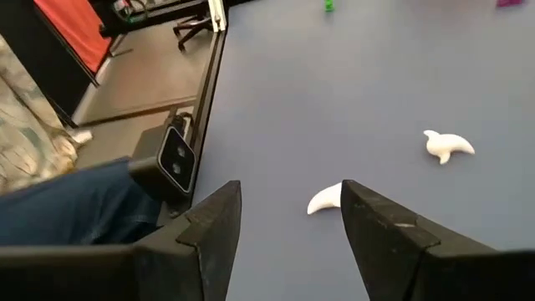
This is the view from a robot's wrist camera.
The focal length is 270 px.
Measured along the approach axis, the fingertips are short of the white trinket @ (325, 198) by 7.2 cm.
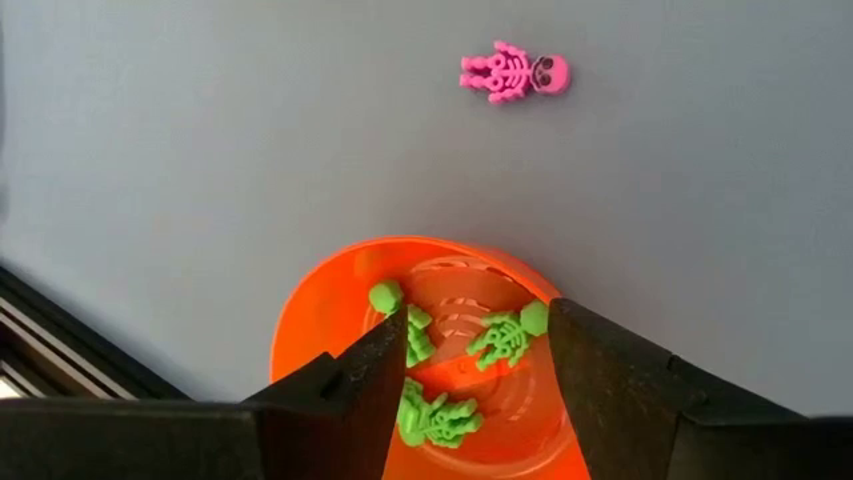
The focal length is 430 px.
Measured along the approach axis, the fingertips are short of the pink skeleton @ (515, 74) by 5.1 cm.
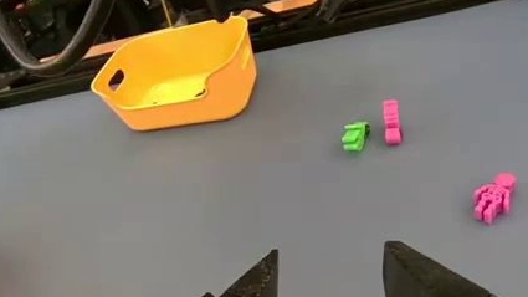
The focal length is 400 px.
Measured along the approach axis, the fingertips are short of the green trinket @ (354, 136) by 19.8 cm.
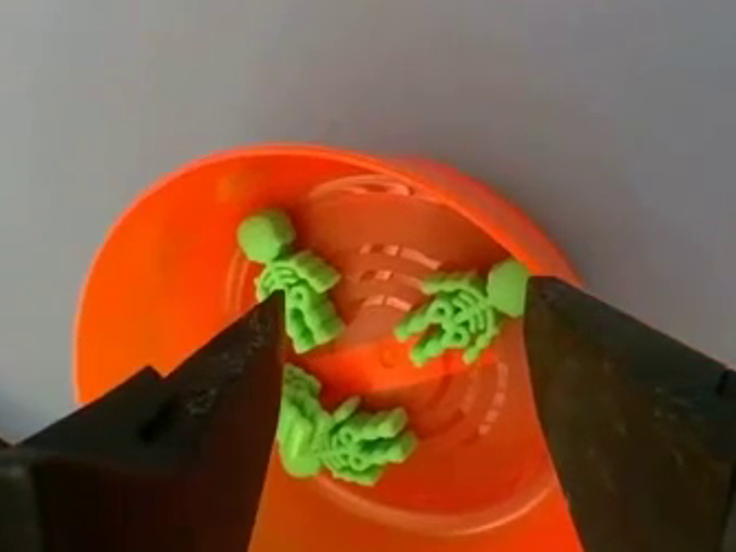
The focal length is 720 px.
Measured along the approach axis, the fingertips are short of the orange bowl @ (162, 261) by 5.1 cm.
